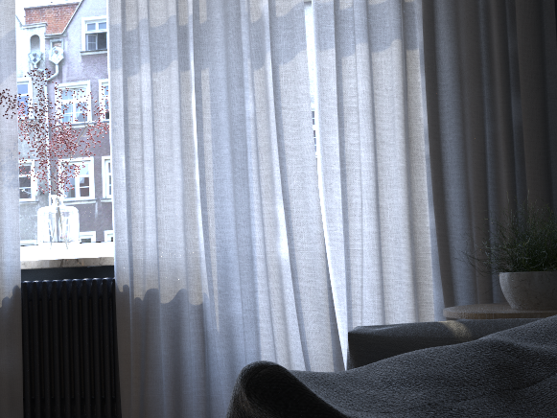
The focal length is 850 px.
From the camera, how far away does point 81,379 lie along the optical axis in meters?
3.66

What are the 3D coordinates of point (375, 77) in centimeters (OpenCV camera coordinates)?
(38, -52, 332)

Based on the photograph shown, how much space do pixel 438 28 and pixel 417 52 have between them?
0.40 ft

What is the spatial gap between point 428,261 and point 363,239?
27cm

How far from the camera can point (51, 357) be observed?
3.70m

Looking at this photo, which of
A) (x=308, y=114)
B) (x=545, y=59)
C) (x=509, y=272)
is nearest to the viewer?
(x=509, y=272)

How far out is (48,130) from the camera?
12.4 ft

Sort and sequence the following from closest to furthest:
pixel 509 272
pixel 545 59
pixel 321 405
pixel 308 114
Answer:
1. pixel 321 405
2. pixel 509 272
3. pixel 545 59
4. pixel 308 114

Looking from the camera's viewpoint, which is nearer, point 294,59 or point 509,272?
point 509,272

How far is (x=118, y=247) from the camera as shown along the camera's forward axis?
358cm

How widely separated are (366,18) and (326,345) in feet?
4.27

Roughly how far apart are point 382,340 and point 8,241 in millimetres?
2118

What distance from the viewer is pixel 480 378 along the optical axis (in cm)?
59

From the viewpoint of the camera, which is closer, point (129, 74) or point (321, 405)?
point (321, 405)

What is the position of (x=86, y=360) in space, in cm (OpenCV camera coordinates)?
(-81, 64, 361)

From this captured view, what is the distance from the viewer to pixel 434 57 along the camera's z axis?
10.7 ft

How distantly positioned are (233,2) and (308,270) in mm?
1127

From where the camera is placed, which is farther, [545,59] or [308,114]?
[308,114]

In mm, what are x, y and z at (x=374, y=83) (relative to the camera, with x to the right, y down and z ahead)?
(376, -490, 3322)

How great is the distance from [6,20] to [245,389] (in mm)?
3630

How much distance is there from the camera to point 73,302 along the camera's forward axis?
12.0ft

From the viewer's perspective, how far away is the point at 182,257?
351 cm

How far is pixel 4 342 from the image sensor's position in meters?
3.65
